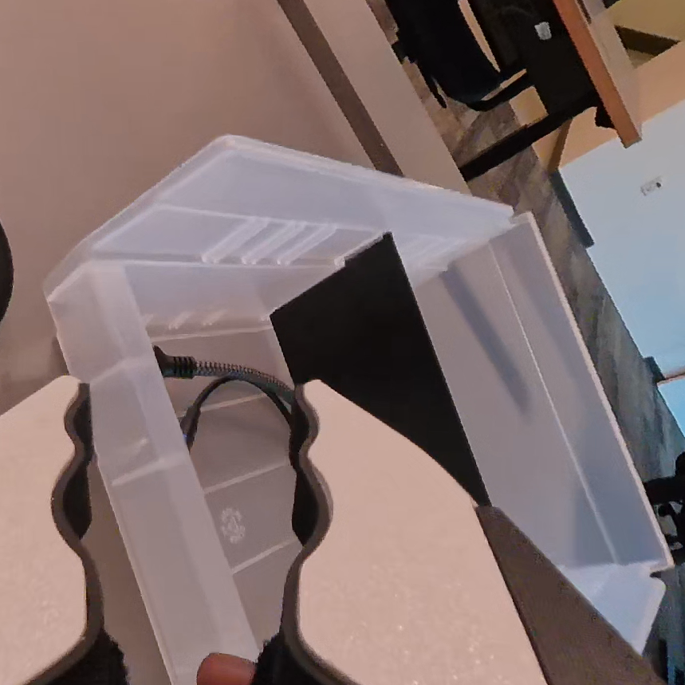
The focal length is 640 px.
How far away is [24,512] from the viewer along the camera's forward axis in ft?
0.261

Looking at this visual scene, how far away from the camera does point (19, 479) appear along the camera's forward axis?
8.6 centimetres

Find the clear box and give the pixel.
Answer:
(545, 365)

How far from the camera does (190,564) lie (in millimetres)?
173

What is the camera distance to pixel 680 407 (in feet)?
16.839

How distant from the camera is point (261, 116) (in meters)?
0.422
